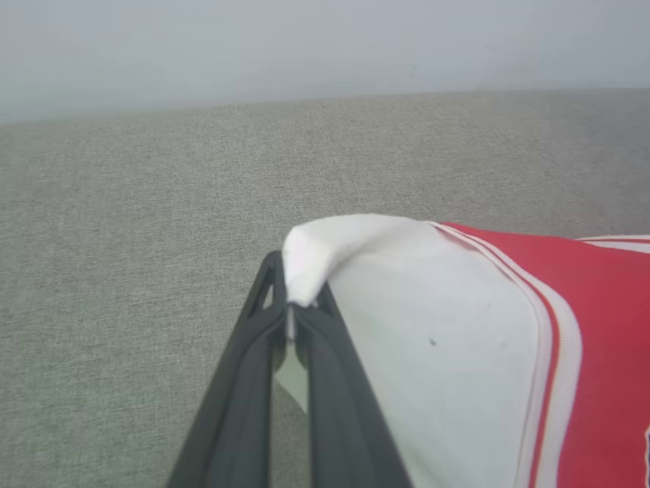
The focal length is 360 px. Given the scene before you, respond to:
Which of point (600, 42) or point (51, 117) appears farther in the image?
point (600, 42)

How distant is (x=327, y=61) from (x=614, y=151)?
1.116 ft

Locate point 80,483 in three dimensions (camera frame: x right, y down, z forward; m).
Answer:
(-0.111, 0.110, 0.153)

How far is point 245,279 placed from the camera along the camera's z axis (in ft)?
0.72

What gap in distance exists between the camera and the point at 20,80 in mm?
396

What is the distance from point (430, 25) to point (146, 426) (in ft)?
1.76

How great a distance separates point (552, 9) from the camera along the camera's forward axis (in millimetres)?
492

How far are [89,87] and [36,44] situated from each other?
6.8 cm

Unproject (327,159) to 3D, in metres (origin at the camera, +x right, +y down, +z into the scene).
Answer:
(0.001, -0.070, 0.295)

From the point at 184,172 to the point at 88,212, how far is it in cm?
7.4

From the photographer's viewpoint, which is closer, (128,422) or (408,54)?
(128,422)

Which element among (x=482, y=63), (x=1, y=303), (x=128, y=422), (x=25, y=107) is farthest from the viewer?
(x=482, y=63)

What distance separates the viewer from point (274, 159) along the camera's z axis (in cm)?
28.9

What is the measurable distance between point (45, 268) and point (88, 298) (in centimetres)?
4.0

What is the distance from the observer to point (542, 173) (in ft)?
1.00

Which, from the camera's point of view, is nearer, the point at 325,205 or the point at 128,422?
the point at 128,422

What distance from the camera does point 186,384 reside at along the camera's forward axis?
7.15 inches

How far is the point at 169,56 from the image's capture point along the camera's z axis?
0.42m

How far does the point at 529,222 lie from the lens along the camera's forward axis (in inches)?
10.63

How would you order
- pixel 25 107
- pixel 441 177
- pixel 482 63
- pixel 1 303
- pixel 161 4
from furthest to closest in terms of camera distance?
pixel 482 63 → pixel 25 107 → pixel 161 4 → pixel 441 177 → pixel 1 303

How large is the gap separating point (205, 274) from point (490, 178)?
0.765 feet

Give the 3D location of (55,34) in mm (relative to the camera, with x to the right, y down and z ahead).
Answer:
(-305, -238, 368)

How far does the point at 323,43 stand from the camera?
0.45 meters
